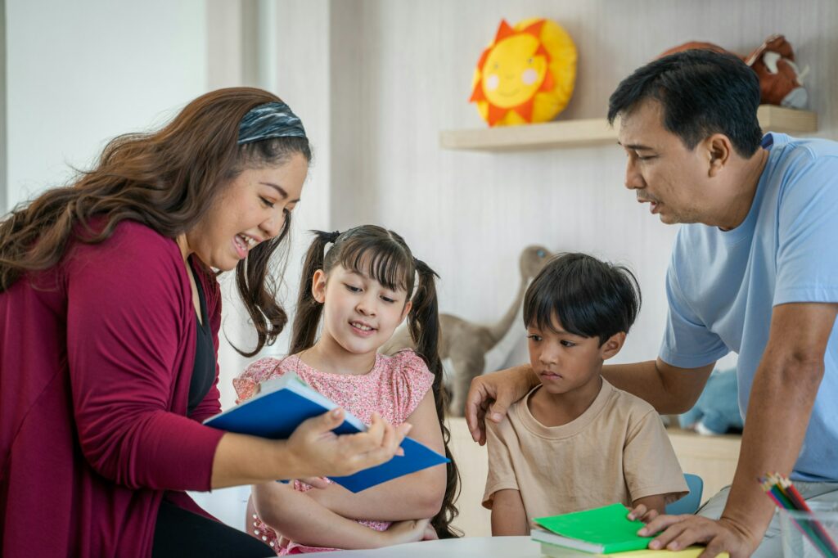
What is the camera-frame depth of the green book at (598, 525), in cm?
123.1
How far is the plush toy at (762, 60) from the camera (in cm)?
261.7
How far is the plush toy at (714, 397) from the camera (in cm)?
268.9
